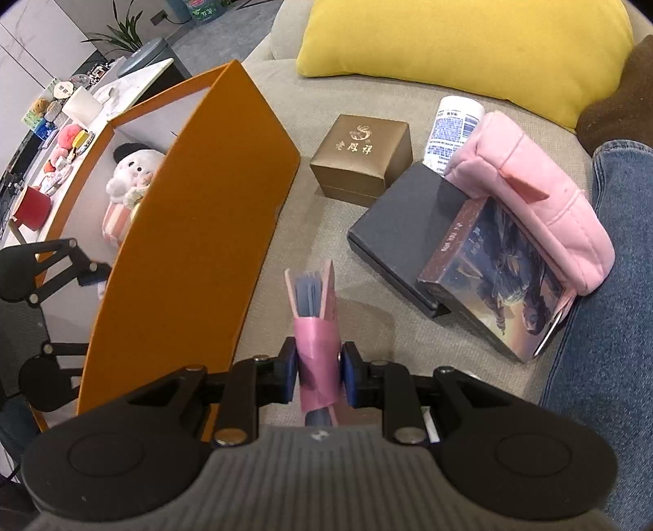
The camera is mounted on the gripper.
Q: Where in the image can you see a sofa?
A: <323, 229>
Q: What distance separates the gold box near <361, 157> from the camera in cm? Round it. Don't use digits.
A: Nineteen centimetres.
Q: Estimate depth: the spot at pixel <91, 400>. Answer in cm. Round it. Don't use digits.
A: Eleven centimetres.
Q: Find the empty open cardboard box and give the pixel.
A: Empty open cardboard box not visible.
